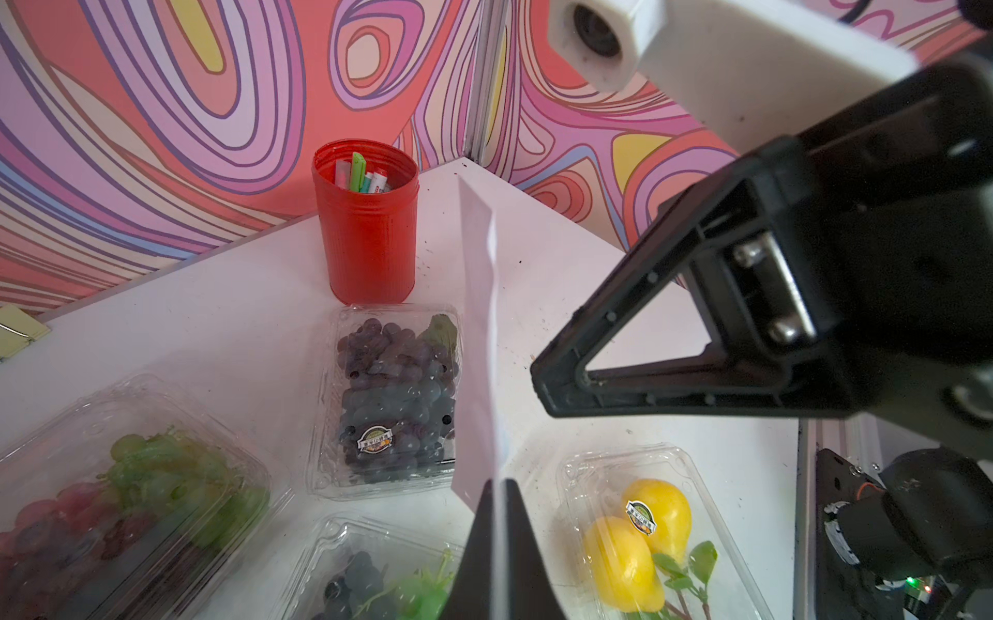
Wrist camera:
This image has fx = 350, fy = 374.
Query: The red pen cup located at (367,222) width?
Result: 9.9 cm.
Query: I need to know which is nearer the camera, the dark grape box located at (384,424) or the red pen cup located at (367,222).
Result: The dark grape box.
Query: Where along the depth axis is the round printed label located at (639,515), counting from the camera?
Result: 27.5 cm.
